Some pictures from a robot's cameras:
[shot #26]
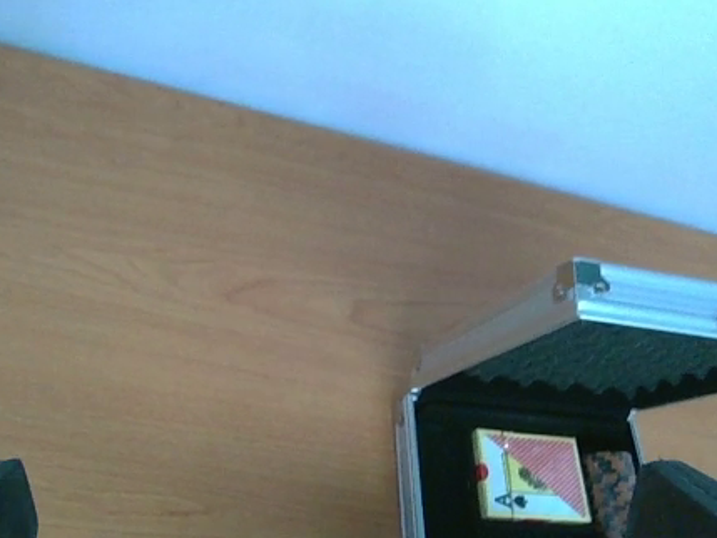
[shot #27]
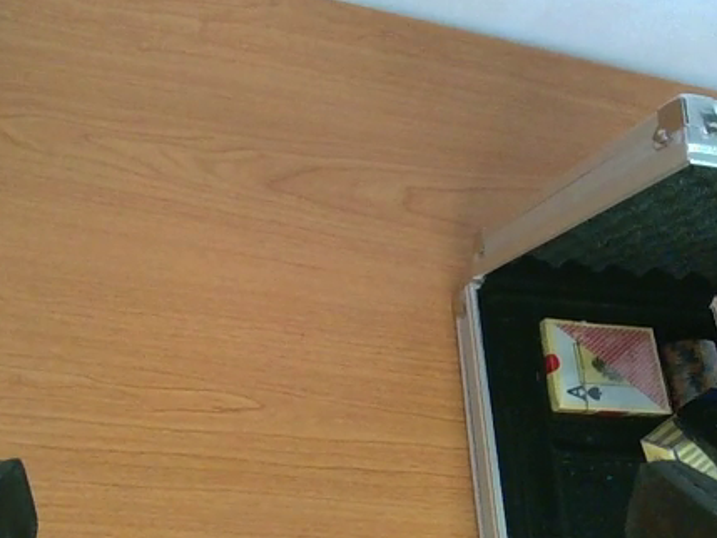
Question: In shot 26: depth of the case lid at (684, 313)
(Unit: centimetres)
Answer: roughly 34.4 centimeters

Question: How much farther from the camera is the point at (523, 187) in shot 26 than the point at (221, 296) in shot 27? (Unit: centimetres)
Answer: 28.1 centimeters

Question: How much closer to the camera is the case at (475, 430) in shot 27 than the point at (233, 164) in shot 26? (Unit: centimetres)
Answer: 15.9 centimeters

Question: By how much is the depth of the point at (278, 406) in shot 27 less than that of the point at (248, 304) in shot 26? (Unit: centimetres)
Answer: 11.2 centimeters

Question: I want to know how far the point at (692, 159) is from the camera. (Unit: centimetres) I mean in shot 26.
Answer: roughly 68.7 centimeters

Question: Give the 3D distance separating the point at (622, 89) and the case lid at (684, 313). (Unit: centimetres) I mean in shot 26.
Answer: roughly 33.3 centimeters

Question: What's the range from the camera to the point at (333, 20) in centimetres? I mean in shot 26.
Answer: roughly 55.7 centimeters

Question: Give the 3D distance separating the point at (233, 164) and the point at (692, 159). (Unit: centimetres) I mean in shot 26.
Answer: roughly 46.9 centimeters

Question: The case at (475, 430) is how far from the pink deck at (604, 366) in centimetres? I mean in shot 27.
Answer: roughly 10.7 centimeters

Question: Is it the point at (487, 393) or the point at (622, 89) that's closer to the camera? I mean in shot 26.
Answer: the point at (487, 393)

